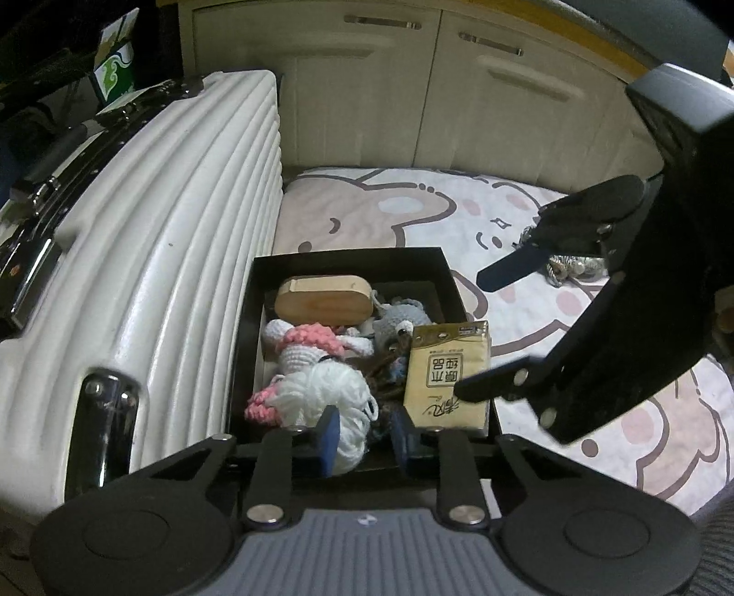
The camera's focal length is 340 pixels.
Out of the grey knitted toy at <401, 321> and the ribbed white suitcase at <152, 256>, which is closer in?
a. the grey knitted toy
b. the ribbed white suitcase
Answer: b
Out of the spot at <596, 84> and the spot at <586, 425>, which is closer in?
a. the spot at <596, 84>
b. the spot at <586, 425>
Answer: b
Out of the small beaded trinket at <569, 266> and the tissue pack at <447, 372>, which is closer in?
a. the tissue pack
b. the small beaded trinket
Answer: a
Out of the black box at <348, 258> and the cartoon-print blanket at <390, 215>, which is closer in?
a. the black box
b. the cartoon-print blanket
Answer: a
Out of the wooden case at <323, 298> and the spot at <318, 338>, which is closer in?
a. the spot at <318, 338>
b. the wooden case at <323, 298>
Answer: a
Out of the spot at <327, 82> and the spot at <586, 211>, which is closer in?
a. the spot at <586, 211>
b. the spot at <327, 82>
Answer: a
